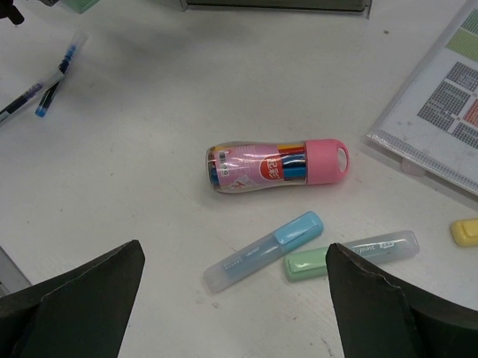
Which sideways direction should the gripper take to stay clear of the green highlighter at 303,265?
left

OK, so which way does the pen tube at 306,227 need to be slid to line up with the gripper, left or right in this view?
left

